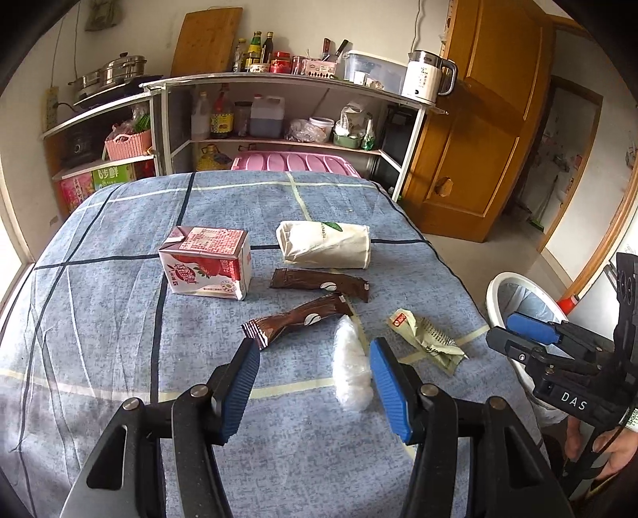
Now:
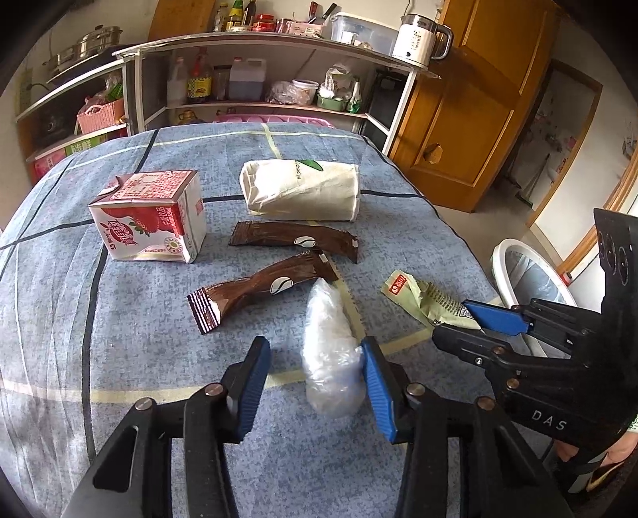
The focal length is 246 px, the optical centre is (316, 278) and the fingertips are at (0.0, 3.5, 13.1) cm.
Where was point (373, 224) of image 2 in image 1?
[381, 270]
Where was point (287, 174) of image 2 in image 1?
[315, 233]
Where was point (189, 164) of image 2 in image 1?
[228, 213]
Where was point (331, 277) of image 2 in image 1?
[348, 313]
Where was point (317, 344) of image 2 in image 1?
[343, 360]
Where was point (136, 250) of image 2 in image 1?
[196, 287]
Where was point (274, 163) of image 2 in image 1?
[304, 224]
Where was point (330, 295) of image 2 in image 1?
[352, 326]
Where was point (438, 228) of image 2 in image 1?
[436, 270]
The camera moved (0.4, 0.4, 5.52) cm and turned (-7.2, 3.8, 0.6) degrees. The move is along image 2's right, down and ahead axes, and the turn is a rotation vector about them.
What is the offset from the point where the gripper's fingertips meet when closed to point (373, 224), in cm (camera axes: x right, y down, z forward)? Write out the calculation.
Same point in image 1: (381, 270)
Lens distortion: small
With the camera's turn undone = (381, 270) rotated by (7.2, -3.8, -0.6) degrees = (364, 239)
Shift in y = 239 - 224 = 15 px
Pixels from centre = 239 - 278 = -39 px
Depth = (focal length * move down - pixels from centre * move ahead) / shift = (246 * 0.4 - (-39) * 5.52) / 15 = (98.4 - (-215.28)) / 15 = 313.68 / 15 = 20.9 cm
Right of the camera ≈ 5.0 cm
Down from the camera ≈ -4.8 cm
From the fingertips = (right, down, depth) - fingertips = (5.0, -4.8, 20.9) - (0.0, 3.5, 13.1) = (5.0, -8.3, 7.8) cm
Between the fingers? no
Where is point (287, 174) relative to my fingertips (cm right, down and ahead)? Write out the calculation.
Same point in image 1: (315, 233)
Lens distortion: too large to triangulate
Depth by eye ≈ 16.0 cm
Right of the camera ≈ -2.0 cm
Down from the camera ≈ -7.3 cm
From the fingertips = (right, down, depth) - fingertips = (-2.0, -7.3, 16.0) - (0.0, 3.5, 13.1) = (-2.0, -10.8, 2.9) cm
Between the fingers? no
